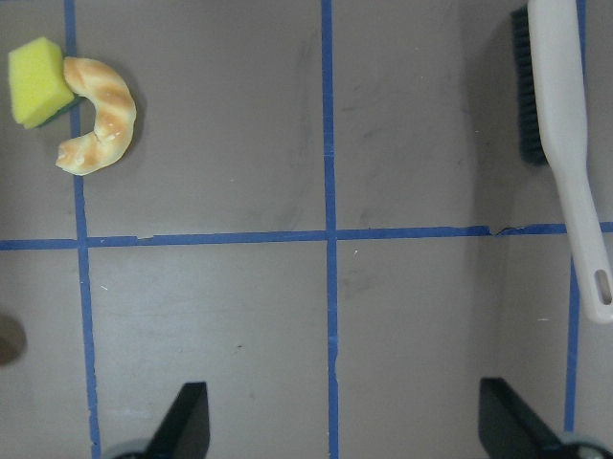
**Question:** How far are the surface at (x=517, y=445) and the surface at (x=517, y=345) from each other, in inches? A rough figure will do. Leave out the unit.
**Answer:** 14

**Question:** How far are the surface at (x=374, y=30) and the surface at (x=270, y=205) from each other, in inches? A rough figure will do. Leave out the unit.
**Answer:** 8

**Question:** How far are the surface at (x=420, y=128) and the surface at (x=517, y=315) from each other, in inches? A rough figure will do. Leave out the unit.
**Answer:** 8

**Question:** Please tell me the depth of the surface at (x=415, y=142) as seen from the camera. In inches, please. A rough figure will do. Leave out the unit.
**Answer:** 17

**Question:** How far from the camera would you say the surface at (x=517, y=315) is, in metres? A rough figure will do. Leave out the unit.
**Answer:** 0.44

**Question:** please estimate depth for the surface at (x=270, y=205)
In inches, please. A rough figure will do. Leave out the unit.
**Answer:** 17

